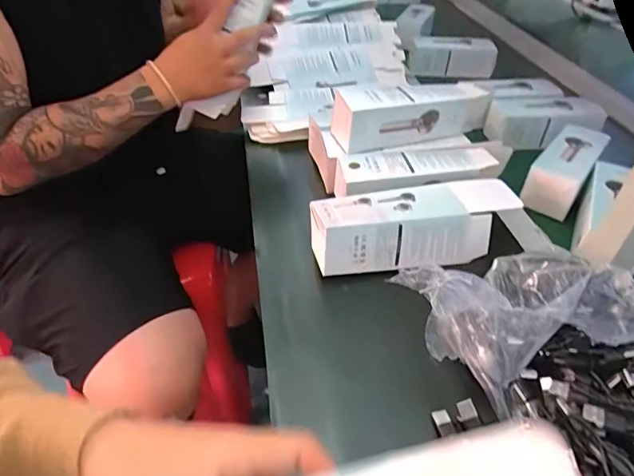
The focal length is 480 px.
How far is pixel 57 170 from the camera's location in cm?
63.7

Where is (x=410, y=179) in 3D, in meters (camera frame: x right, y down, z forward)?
(0.108, -0.068, 0.554)

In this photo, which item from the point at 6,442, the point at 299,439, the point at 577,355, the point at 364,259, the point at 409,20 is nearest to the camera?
the point at 299,439

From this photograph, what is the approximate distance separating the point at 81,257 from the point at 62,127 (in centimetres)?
19.1

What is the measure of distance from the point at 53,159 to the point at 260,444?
523 mm

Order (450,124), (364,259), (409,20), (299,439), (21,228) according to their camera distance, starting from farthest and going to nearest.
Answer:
1. (409,20)
2. (21,228)
3. (450,124)
4. (364,259)
5. (299,439)

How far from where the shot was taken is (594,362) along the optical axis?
0.363 metres

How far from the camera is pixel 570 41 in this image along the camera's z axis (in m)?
1.646

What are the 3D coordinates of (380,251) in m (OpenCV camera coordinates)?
(0.066, 0.015, 0.501)

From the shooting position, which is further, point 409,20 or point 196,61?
point 409,20

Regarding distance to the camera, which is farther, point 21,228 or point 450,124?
point 21,228

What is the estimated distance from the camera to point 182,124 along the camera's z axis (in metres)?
0.750

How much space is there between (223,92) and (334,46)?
0.318 m

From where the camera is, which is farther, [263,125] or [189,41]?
[263,125]

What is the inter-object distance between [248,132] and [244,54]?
4.75 inches

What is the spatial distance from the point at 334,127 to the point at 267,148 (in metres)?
0.161

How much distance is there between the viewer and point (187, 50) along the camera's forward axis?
638mm

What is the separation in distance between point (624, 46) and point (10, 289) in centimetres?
178.1

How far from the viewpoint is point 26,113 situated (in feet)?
1.955

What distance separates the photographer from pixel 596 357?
363mm

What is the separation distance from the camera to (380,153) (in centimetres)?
59.6

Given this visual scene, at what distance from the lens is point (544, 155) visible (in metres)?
0.622

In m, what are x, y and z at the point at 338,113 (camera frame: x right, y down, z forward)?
(0.028, -0.160, 0.614)
